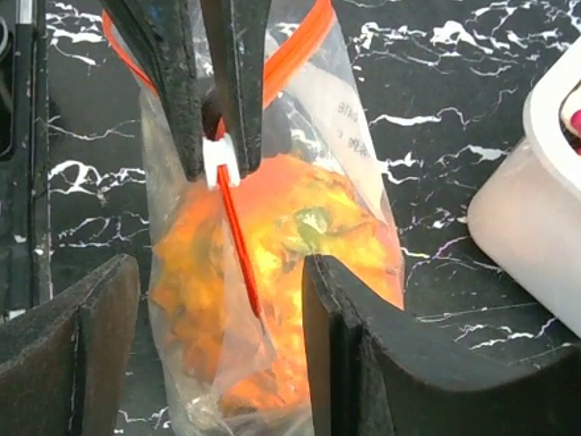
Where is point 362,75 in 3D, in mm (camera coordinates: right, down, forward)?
(60, -121, 487)

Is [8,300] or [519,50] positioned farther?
[519,50]

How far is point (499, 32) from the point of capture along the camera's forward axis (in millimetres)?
539

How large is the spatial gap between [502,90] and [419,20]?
0.098 metres

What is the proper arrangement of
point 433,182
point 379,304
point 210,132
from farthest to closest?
point 433,182
point 210,132
point 379,304

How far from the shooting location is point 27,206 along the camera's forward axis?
0.388 m

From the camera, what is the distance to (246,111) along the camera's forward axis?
14.7 cm

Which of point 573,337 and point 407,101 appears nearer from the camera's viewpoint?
point 573,337

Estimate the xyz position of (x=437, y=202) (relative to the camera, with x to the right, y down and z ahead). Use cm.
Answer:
(11.3, -1.2, 45.1)

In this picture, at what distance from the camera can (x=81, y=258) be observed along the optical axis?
380 millimetres

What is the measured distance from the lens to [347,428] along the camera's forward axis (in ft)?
0.307

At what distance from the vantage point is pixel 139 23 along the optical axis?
13.4 cm

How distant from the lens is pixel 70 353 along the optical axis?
0.086 m

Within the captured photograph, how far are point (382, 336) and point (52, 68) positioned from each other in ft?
1.385

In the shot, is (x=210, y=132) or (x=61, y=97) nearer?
(x=210, y=132)

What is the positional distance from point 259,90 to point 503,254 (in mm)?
316

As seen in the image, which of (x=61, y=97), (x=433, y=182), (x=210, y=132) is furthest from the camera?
(x=433, y=182)

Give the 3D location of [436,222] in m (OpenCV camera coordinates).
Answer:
(0.110, 0.003, 0.444)

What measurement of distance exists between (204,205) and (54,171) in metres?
0.262

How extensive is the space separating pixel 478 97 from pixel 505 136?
1.66 inches

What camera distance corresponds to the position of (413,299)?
1.361 ft

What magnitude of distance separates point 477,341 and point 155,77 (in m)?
0.335

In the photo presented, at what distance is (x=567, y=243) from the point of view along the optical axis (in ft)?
1.167
